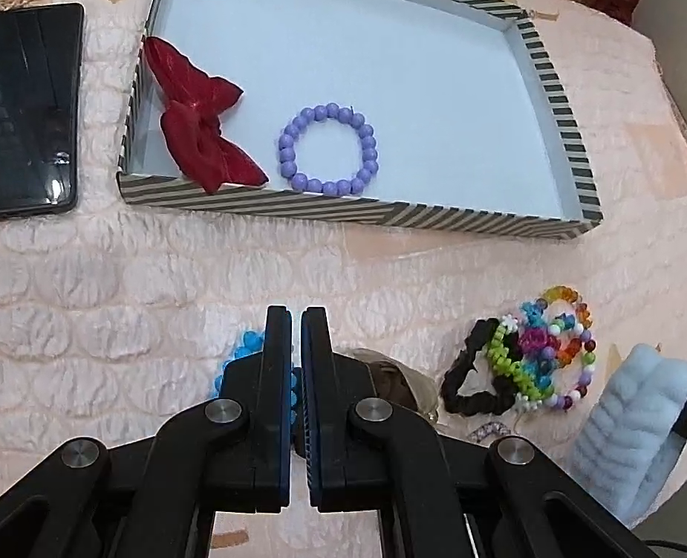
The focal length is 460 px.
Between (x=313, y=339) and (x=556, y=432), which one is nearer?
(x=313, y=339)

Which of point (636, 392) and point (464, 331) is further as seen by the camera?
point (464, 331)

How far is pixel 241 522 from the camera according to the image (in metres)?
0.20

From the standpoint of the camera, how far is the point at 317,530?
0.707 ft

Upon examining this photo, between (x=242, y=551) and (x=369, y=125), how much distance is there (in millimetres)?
262

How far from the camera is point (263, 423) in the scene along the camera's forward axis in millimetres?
81

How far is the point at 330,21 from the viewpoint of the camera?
312 millimetres

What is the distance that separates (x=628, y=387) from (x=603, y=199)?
26.3cm

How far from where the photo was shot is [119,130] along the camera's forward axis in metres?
0.23

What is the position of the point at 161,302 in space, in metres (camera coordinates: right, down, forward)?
(-0.092, 0.013, 0.220)

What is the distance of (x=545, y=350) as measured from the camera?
11.15 inches

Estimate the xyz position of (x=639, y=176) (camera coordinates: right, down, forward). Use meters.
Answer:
(0.331, -0.098, 0.421)

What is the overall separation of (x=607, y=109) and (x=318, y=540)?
50.0 cm

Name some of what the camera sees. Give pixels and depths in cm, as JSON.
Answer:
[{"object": "phone", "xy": [21, 110], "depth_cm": 20.5}]

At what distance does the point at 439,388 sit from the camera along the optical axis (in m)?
0.26

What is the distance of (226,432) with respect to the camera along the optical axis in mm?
74

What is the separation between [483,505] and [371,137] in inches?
9.81

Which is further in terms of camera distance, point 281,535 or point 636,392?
point 281,535
